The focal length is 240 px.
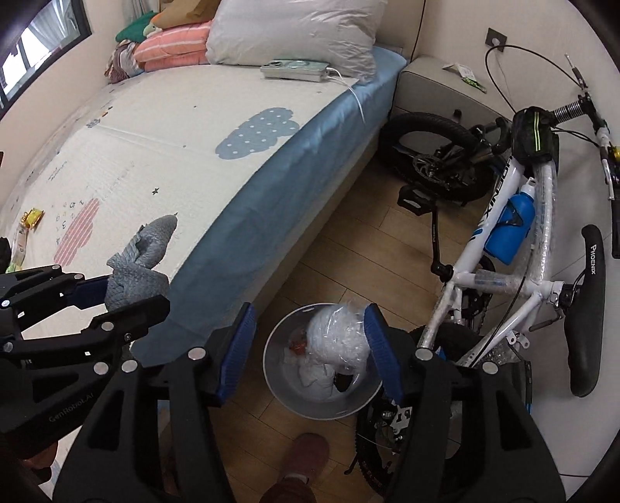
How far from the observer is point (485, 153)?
0.438 metres

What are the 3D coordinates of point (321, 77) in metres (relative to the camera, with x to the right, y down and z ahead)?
(0.026, -0.378, 0.427)

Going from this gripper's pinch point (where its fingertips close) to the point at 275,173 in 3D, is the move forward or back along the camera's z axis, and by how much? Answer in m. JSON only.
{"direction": "forward", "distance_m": 0.194}

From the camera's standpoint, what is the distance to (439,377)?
62 millimetres

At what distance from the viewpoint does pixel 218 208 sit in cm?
26.6

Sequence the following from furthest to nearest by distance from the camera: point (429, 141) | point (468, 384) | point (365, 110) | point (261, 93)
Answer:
point (429, 141) → point (365, 110) → point (261, 93) → point (468, 384)

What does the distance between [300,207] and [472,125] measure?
0.630m

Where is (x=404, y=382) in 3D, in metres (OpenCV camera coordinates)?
(0.032, 0.045, 0.067)

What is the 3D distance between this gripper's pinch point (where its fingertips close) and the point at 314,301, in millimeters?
595

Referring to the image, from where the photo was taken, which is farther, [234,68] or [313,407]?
[234,68]

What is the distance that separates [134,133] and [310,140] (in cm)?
41.4

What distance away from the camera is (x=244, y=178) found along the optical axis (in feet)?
0.937

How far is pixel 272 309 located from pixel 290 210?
0.394 m

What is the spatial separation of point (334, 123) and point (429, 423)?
44.8 cm

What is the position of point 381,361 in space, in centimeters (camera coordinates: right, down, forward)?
(3.0, 4.8, 8.9)

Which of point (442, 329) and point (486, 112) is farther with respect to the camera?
point (486, 112)

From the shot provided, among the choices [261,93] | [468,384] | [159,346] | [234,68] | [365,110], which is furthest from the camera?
[234,68]

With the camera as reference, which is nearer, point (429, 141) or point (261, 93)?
point (261, 93)

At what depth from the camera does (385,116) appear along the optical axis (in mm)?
675

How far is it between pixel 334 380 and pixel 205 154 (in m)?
0.607

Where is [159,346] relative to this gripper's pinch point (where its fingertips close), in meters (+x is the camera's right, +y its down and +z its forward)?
(-0.190, 0.087, 0.110)

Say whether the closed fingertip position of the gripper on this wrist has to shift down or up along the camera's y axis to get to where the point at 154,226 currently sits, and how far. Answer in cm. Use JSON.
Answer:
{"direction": "up", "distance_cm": 5.2}

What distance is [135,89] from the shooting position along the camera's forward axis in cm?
57.5

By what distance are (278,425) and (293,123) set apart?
735 mm

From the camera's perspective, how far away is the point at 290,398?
0.434m

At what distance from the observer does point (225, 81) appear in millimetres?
468

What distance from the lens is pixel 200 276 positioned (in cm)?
27.2
